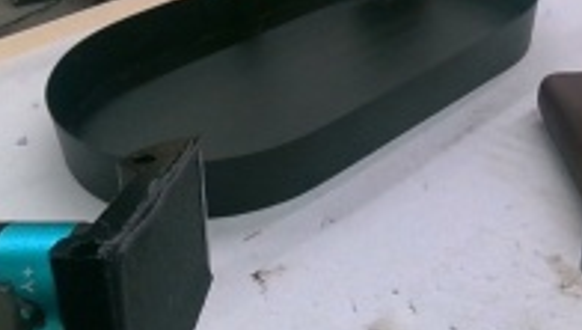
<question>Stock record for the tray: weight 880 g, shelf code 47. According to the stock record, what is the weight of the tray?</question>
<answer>The tray weighs 880 g.</answer>
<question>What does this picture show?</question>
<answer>A dark, shallow tray with rounded ends sits on a scuffed white surface, with a black and teal gripper part in the lower left and a dark brown object at the right edge.</answer>
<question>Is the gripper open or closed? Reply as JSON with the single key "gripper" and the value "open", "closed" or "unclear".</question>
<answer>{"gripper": "unclear"}</answer>
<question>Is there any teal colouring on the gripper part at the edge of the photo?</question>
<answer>Yes, there is.</answer>
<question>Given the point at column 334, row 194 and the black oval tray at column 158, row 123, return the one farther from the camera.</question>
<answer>the black oval tray at column 158, row 123</answer>
